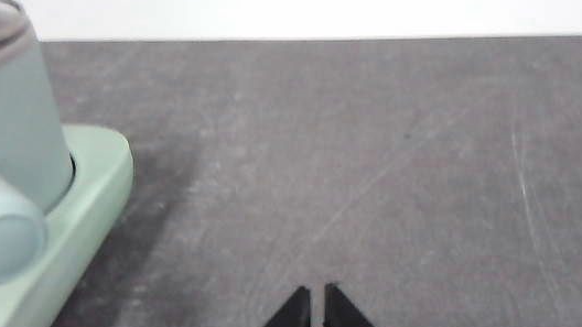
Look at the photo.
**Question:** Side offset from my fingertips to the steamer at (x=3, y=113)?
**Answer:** Close to 14.5cm to the left.

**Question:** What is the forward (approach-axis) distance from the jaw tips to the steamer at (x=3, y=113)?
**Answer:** The steamer at (x=3, y=113): 12.3cm.

